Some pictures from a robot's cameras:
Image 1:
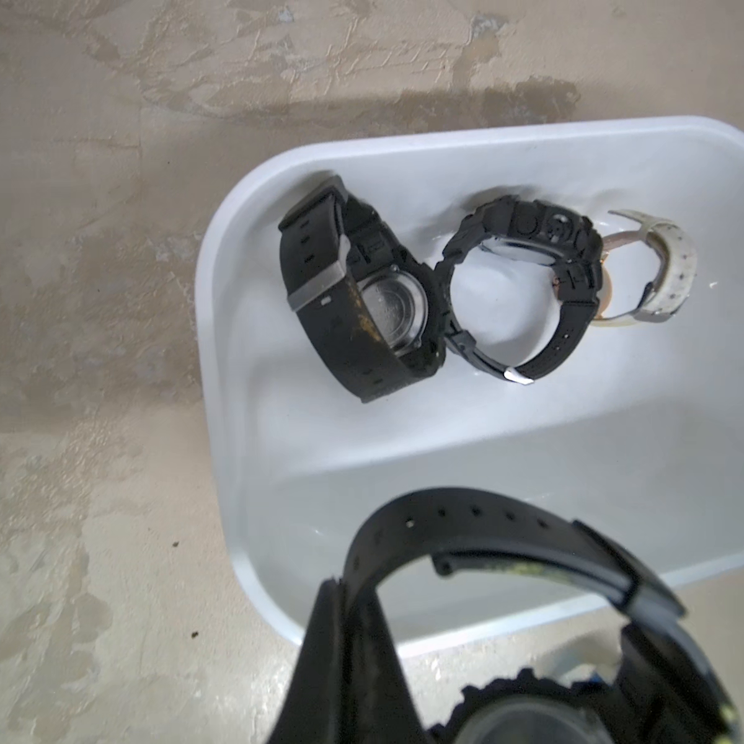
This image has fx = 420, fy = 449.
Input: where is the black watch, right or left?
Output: right
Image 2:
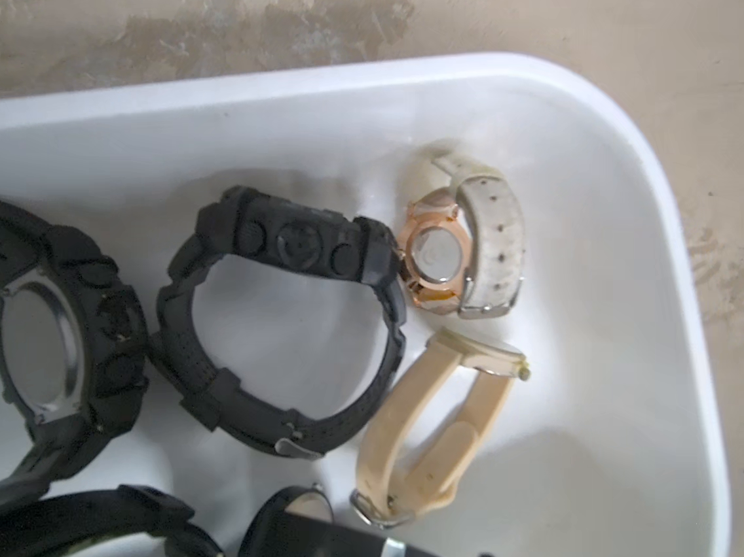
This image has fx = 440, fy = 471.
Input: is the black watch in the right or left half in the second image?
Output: left
